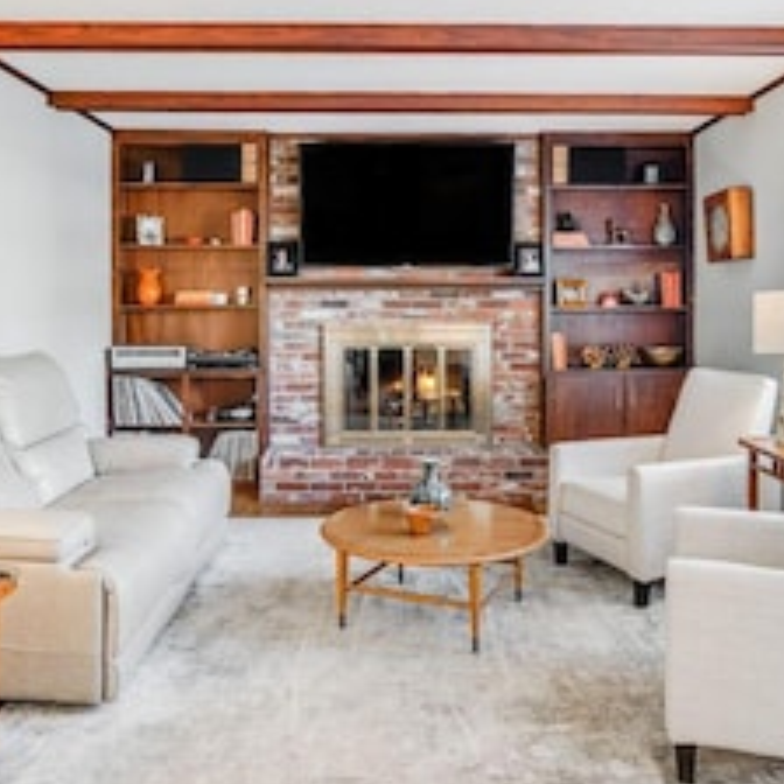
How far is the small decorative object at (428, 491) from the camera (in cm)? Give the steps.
Opposite edges: (442, 459), (415, 534)
True span ≈ 31.6 cm
Span in the image = √((442 - 415)² + (534 - 459)²) = 80 px
Focal length ≈ 920 px
Distance = focal length · true span / span in the image = 920 · 31.6 / 80 = 363.4 cm
